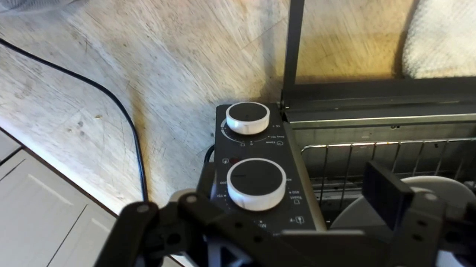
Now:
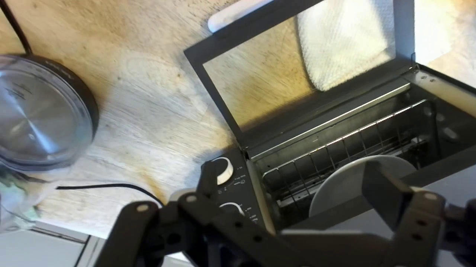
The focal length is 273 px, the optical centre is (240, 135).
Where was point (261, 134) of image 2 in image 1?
[312, 99]
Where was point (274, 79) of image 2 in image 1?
[360, 37]
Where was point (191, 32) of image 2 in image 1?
out of view
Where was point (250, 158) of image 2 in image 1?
[288, 121]
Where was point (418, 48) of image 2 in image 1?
out of view
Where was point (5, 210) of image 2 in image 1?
out of view
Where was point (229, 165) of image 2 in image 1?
[267, 115]
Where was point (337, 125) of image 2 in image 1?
[398, 129]
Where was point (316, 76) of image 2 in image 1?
[414, 54]
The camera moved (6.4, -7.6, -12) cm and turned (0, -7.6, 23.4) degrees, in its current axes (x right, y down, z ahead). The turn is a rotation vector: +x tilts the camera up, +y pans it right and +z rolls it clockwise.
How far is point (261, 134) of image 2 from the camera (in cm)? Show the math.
In image 1: (312, 99)
Lens distortion: small
With the camera's turn undone = (312, 99) rotated by (0, 7.6, -23.4) degrees = (330, 63)
Disparity in y = 63 - 134 = -71 px
Pixels from centre = 63 - 135 = -72 px
Depth = (focal length * move down - pixels from centre * move ahead) / disparity = (273 * (-7.6) - (-72) * (-12)) / (-71) = (-2074.8 - 864) / (-71) = -2938.8 / (-71) = 41.4 cm
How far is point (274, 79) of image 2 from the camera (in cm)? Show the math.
In image 1: (360, 37)
Lens distortion: small
With the camera's turn undone = (360, 37) rotated by (0, 7.6, -23.4) degrees = (352, -18)
Disparity in y = -18 - 79 = -97 px
Pixels from centre = -18 - 135 = -153 px
Depth = (focal length * move down - pixels from centre * move ahead) / disparity = (273 * (-7.6) - (-153) * (-12)) / (-97) = (-2074.8 - 1836) / (-97) = -3910.8 / (-97) = 40.3 cm
